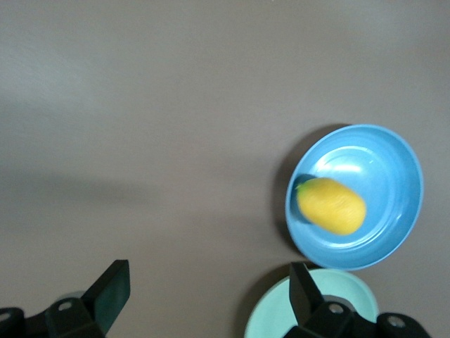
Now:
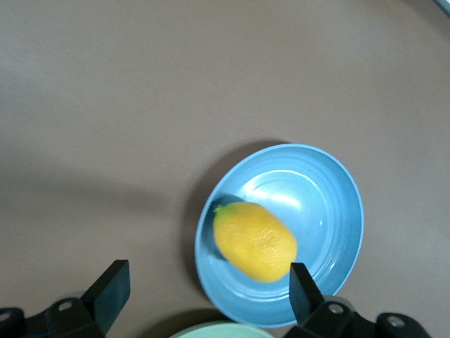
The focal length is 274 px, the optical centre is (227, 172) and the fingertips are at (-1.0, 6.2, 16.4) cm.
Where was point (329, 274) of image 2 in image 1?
[396, 224]
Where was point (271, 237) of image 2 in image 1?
[344, 201]
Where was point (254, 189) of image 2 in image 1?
[323, 165]
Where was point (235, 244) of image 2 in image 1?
[317, 210]
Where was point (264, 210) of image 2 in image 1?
[335, 181]
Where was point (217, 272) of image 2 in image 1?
[306, 233]
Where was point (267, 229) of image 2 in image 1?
[340, 195]
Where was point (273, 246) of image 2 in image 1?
[347, 207]
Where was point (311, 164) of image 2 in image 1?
[369, 138]
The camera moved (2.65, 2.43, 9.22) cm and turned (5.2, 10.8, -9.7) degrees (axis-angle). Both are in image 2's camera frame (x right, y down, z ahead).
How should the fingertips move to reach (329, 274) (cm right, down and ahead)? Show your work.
Same point in image 1: (396, 224)
Lens distortion: small
With the camera's turn undone = (396, 224) rotated by (-5.2, -10.8, 9.7) degrees = (323, 267)
Shift in y = 267 - 274 = -7 px, too small to triangulate
Depth by eye ~ 32.4 cm
Right of the camera ~ 12.2 cm
Down from the camera ~ 12.3 cm
Offset = (right, down, depth) - fingertips = (12.2, 12.3, 32.4) - (-1.0, 6.2, 16.4) = (13.2, 6.1, 16.0) cm
Between the fingers? no
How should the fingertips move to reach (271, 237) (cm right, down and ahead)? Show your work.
Same point in image 1: (344, 201)
Lens distortion: small
With the camera's turn undone = (344, 201) rotated by (-5.2, -10.8, 9.7) degrees = (280, 238)
Shift in x = 280 - 271 = 9 px, too small to triangulate
Depth by eye ~ 23.3 cm
Right of the camera = (x - centre x) * depth / focal length = (271 - 227) * 23.3 / 274 = 3.7 cm
Down from the camera = (y - centre y) * depth / focal length = (237 - 172) * 23.3 / 274 = 5.5 cm
Offset = (right, down, depth) - fingertips = (3.7, 5.5, 23.3) - (-1.0, 6.2, 16.4) = (4.7, -0.7, 6.9) cm
Between the fingers? no
